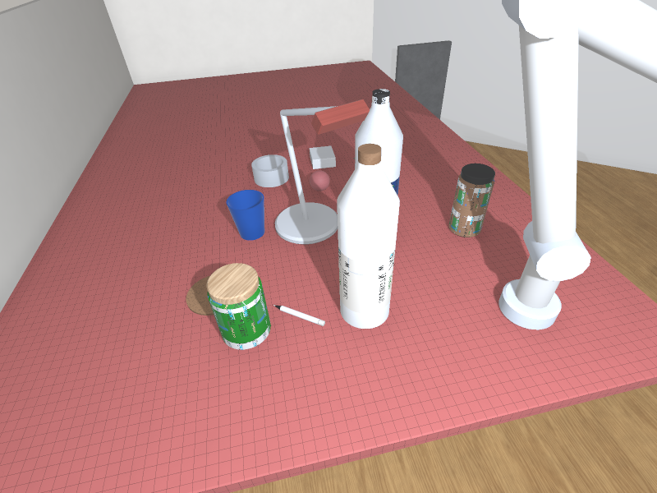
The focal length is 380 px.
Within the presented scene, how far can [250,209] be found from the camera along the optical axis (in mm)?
781

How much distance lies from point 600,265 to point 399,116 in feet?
2.785

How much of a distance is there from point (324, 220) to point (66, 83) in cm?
92.4

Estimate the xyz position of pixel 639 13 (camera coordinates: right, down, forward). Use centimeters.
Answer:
(31.0, -23.2, 37.5)

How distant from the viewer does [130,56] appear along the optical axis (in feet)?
5.615

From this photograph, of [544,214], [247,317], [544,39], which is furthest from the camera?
[247,317]

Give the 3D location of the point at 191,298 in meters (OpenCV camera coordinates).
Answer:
(-0.258, 0.099, 0.711)

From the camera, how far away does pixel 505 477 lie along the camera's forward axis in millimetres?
1296

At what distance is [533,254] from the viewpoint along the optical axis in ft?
1.838

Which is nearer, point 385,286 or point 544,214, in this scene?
point 544,214

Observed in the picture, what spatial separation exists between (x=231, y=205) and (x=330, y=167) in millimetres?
371

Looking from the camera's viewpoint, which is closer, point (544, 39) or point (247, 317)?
point (544, 39)

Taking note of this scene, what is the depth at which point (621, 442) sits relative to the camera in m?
1.368

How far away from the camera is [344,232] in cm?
53.3

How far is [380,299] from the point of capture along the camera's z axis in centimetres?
60.6

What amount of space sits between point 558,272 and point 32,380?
2.709 feet

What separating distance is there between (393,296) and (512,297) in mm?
200

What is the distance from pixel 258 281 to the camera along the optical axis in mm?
576

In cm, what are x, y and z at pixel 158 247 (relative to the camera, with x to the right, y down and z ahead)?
(-37.8, 0.3, 83.8)

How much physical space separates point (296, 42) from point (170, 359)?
66.33 inches

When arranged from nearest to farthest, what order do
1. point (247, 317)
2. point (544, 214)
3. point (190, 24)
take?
1. point (544, 214)
2. point (247, 317)
3. point (190, 24)

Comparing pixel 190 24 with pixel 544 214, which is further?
pixel 190 24

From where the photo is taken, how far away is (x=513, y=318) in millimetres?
634
